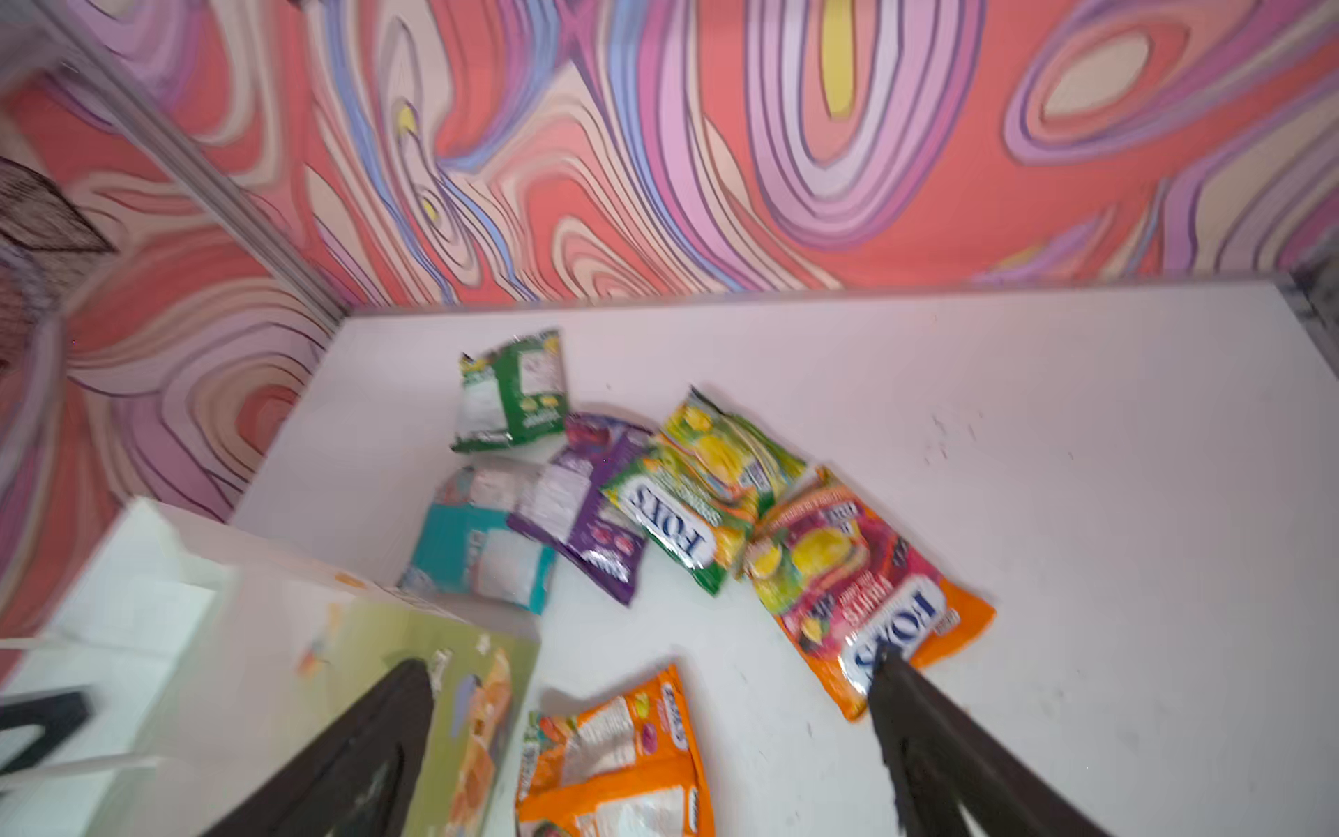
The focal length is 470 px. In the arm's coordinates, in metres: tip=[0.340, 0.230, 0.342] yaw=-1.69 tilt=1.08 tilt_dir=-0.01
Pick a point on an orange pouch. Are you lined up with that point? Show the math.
Orange pouch: pixel (611, 765)
Where the gripper would land if lowered vertically: (734, 748)
Offset right in the image ≈ -0.087 m
Offset up in the image ≈ -0.010 m
Image right, in the arm's axes = (cos(yaw), sin(yaw)) = (cos(-1.69), sin(-1.69)) = (-0.119, -0.993)
Image up, in the arm's axes = (-sin(yaw), cos(yaw)) = (0.993, -0.119)
Move = offset right × image right + offset up × image up = -0.087 × (-0.119, -0.993) + (-0.010) × (0.993, -0.119) = (0.000, 0.088) m
Target = tip + move = (0.340, 0.230) + (0.000, 0.088) = (0.340, 0.318) m
Distance to move = √(0.000² + 0.088²) = 0.088 m
Lined up (within 0.02 m)? 0.088 ≥ 0.02, so no
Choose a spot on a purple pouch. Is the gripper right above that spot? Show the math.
Purple pouch: pixel (565, 513)
Where the gripper would land if lowered vertically: (734, 748)
Offset right in the image ≈ -0.137 m
Offset up in the image ≈ 0.171 m
Image right, in the arm's axes = (cos(yaw), sin(yaw)) = (cos(-1.69), sin(-1.69)) = (-0.119, -0.993)
Image up, in the arm's axes = (-sin(yaw), cos(yaw)) = (0.993, -0.119)
Move = offset right × image right + offset up × image up = -0.137 × (-0.119, -0.993) + 0.171 × (0.993, -0.119) = (0.186, 0.116) m
Target = tip + move = (0.340, 0.230) + (0.186, 0.116) = (0.526, 0.346) m
Distance to move = √(0.186² + 0.116²) = 0.219 m
Lined up (within 0.02 m)? 0.219 ≥ 0.02, so no
